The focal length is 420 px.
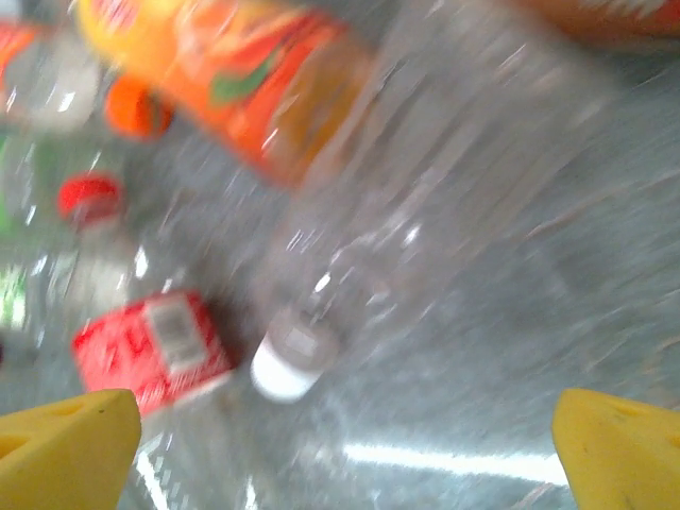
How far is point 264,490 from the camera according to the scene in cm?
21.4

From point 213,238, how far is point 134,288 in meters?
0.071

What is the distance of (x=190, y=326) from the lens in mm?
190

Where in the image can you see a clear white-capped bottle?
(425, 191)

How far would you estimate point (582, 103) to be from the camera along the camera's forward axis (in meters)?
0.093

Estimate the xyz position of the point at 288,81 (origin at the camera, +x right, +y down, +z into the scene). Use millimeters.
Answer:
(-18, -55, 135)

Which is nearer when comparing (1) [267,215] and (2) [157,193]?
(1) [267,215]

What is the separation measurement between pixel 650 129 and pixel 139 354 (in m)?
0.212

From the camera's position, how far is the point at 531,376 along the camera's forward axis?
15.8cm

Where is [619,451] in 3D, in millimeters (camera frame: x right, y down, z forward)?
(49, 35, 73)

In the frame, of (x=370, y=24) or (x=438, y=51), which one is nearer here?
(x=438, y=51)

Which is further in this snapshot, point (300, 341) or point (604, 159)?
point (300, 341)

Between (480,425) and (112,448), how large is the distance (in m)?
0.135

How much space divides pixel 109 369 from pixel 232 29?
0.472 ft

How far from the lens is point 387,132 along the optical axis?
10.6cm

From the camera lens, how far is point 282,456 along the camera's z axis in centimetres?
20.9

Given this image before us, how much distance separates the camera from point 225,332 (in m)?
0.224

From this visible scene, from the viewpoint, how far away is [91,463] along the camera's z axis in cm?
7.7
